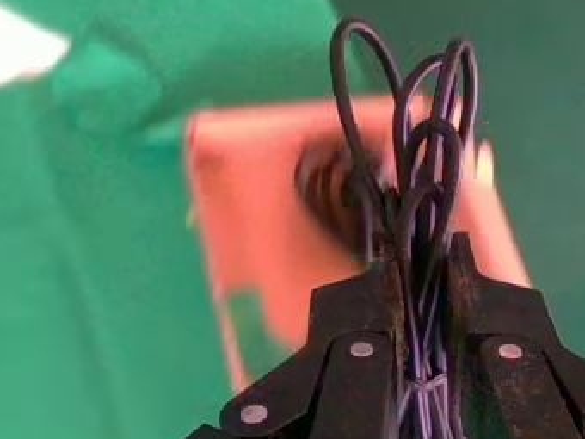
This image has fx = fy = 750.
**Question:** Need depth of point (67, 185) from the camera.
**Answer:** 50.4 cm.

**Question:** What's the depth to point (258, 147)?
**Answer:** 54.1 cm.

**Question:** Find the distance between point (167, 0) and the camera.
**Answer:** 59.8 cm.

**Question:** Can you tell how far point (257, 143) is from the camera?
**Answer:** 53.7 cm.

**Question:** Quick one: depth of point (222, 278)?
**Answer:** 49.6 cm.

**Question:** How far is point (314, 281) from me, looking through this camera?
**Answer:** 51.3 cm.

